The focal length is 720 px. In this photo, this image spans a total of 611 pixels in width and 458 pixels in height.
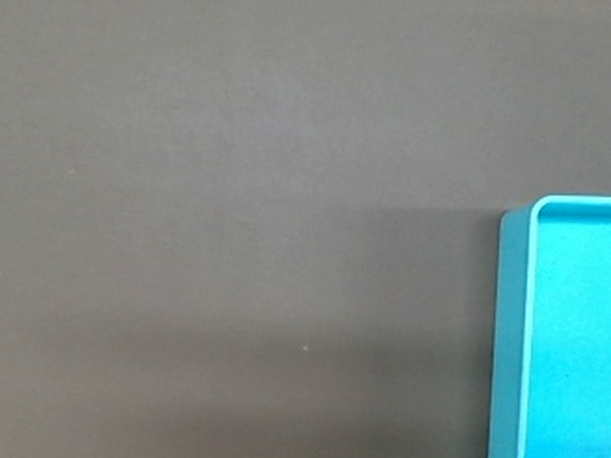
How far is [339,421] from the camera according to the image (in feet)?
1.938

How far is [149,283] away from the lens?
584 millimetres

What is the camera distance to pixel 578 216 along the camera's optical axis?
591 mm

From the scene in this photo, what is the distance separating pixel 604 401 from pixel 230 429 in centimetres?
30.8

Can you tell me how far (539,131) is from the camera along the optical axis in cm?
58.9

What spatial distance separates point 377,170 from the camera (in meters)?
0.586

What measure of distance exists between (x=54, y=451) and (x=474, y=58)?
1.544ft

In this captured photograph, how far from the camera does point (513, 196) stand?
0.589 metres

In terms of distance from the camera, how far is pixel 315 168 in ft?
1.920

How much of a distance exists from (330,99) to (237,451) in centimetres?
29.8

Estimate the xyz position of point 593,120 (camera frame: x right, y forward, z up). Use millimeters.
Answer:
(225, 589, 85)

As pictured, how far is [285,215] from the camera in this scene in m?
0.585

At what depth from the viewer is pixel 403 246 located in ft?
1.930

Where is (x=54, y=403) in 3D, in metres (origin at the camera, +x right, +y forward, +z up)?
(-0.211, 0.585, -0.147)

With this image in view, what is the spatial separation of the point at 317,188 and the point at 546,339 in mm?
223

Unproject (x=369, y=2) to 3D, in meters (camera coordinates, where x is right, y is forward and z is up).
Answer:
(0.049, 0.583, 0.177)

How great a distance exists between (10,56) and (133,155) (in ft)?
0.418

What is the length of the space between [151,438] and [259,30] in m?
0.345
